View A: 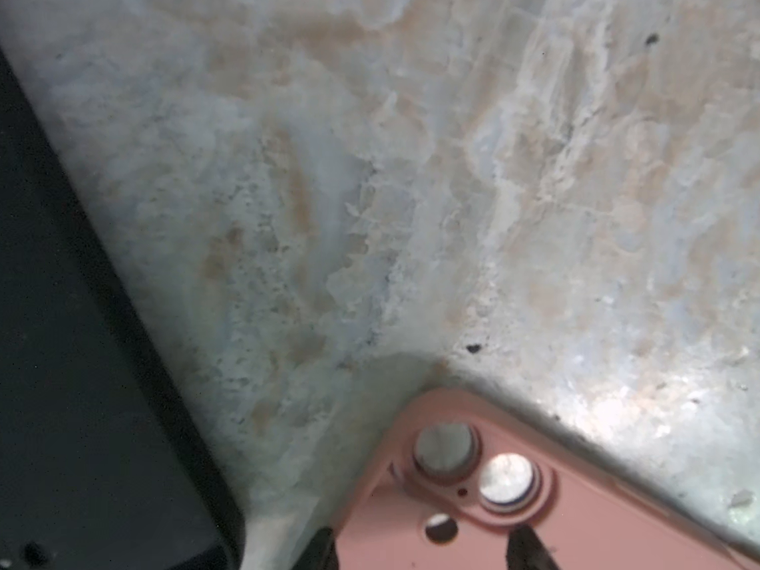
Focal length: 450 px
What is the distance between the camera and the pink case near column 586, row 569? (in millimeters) 113 mm
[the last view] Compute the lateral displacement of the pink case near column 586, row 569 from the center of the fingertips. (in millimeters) right by 43 mm
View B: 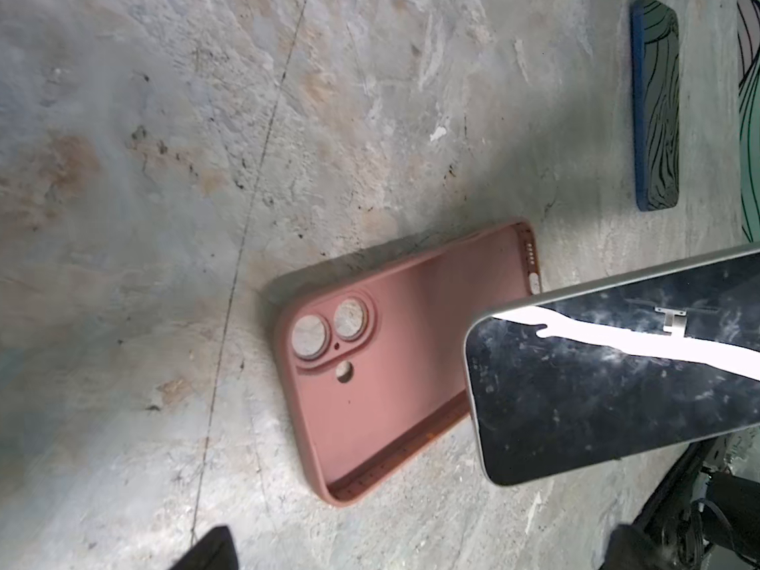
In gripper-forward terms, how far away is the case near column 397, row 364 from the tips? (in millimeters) 93 mm
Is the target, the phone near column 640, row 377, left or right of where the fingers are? right
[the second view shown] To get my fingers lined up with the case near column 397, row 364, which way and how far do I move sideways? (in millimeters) left by 7 mm
